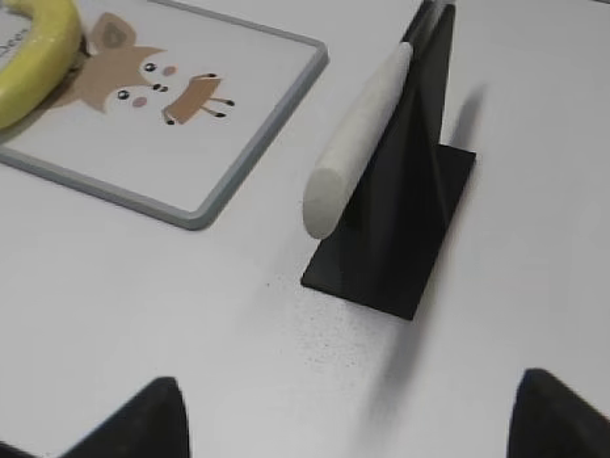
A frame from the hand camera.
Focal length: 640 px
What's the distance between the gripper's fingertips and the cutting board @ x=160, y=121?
44.1 centimetres.

